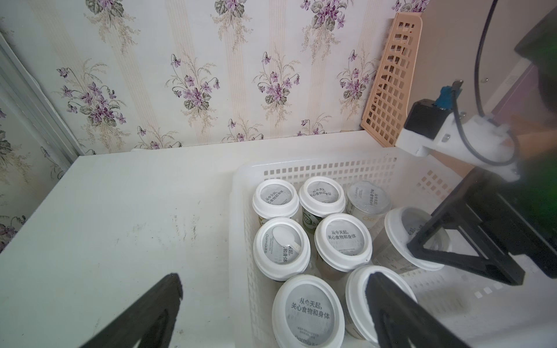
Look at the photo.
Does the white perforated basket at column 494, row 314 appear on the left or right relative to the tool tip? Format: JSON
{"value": "right"}
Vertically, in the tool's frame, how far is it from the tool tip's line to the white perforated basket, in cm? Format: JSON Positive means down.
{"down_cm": 18.0}
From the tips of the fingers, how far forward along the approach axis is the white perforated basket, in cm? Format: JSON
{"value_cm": 8.4}
